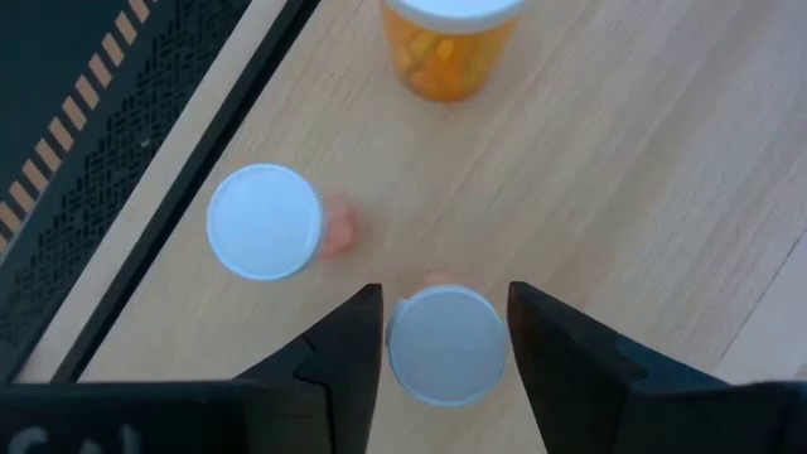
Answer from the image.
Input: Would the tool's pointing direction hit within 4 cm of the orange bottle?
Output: no
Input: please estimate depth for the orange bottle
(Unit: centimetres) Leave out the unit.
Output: 9
